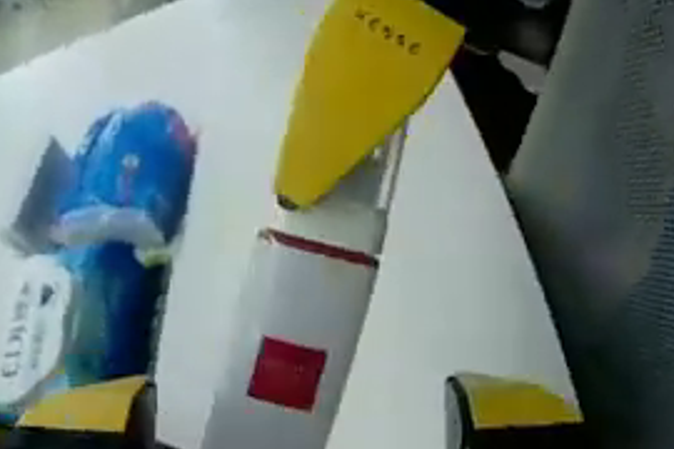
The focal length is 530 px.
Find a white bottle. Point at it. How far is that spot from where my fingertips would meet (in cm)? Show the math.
Where the fingertips would meet: at (276, 361), depth ≈ 12.4 cm
White bottle: at (275, 387), depth ≈ 10.6 cm
Ahead = object depth - fingertip depth = 10.6 - 12.4 = -1.8 cm
Right of the fingertips ≈ 0.0 cm
Down from the fingertips ≈ -0.1 cm
Total distance = √(ahead² + right² + down²) = √((-1.8)² + 0.0² + (-0.1)²) = 1.8 cm
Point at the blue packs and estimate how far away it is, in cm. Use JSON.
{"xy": [121, 188], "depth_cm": 39.8}
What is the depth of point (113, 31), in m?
0.772
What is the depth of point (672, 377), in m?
0.180
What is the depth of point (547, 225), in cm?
30.2
